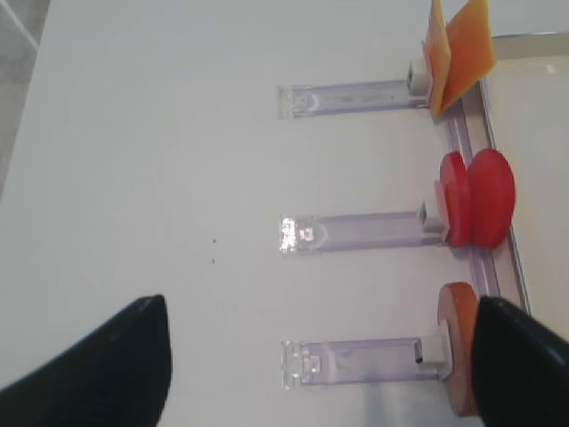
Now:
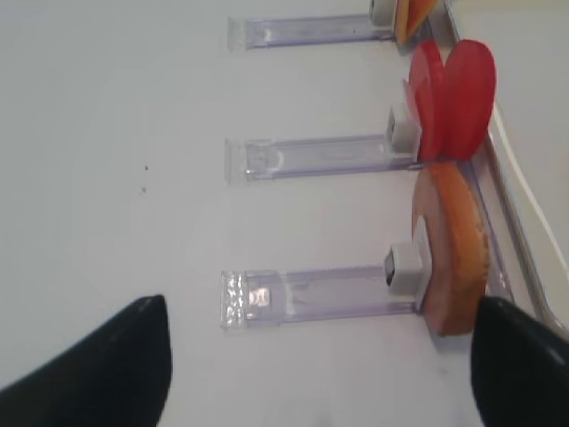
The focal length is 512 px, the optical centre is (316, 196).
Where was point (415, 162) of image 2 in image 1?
[443, 242]
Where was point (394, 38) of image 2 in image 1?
[429, 107]
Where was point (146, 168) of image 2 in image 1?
[215, 239]
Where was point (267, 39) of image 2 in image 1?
[314, 108]
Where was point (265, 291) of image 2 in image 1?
[316, 357]
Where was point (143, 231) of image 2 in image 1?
[216, 299]
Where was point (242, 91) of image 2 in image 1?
[293, 163]
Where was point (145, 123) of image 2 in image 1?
[211, 194]
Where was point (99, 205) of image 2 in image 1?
[179, 274]
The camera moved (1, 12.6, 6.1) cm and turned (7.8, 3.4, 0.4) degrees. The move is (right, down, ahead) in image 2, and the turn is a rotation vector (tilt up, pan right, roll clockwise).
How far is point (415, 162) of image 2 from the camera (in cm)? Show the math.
Same point in image 1: (443, 242)
Lens distortion: small
Corrected for the turn = (443, 242) rotated by (-7.8, -3.4, -0.4) degrees = (414, 312)
Shift in y = 312 − 162 = 150 px
Pixels from centre = 312 − 196 = 116 px
Depth = (focal length × move down − pixels from centre × move ahead) / shift = (512 × 12.6 − 116 × 6.1) / 150 = (6451.2 − 707.6) / 150 = 5743.6 / 150 = 38.3 cm
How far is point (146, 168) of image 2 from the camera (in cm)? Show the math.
Same point in image 1: (215, 239)
Lens distortion: small
Corrected for the turn = (215, 239) rotated by (-7.8, -3.4, -0.4) degrees = (181, 312)
Shift in y = 312 − 168 = 144 px
Pixels from centre = 312 − 196 = 116 px
Depth = (focal length × move down − pixels from centre × move ahead) / shift = (512 × 12.6 − 116 × 6.1) / 144 = (6451.2 − 707.6) / 144 = 5743.6 / 144 = 39.9 cm
